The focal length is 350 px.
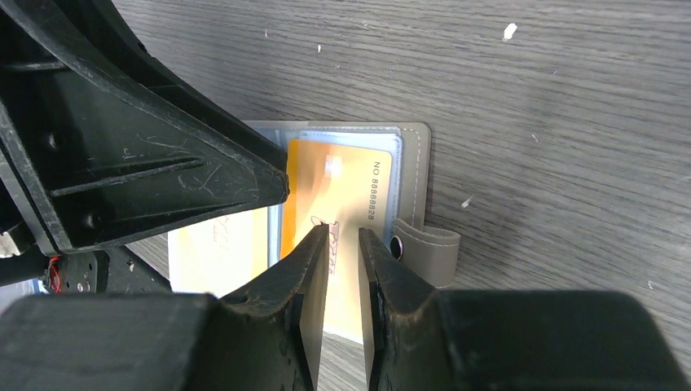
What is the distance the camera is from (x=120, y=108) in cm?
11.8

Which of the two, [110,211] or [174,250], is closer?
[110,211]

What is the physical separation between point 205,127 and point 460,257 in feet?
0.358

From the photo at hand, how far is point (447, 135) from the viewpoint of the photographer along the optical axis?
0.443 ft

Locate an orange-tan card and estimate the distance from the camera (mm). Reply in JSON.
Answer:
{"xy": [346, 183], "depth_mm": 155}

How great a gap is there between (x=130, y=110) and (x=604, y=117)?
0.154 m

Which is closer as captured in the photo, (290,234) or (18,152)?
(18,152)

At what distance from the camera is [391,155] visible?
14.4 cm

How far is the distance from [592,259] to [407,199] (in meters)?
0.066

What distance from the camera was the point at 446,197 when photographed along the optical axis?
0.138 meters

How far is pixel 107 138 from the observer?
0.120 metres

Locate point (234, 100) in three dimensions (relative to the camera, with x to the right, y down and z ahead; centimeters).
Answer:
(-6.2, -5.3, 19.3)

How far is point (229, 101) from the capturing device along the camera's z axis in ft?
0.640

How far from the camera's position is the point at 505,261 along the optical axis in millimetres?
130

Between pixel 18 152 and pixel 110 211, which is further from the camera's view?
pixel 110 211

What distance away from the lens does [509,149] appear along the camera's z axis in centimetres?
12.4

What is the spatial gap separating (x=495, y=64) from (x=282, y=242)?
0.122 meters

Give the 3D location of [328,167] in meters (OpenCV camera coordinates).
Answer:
(-0.008, -0.013, 0.159)
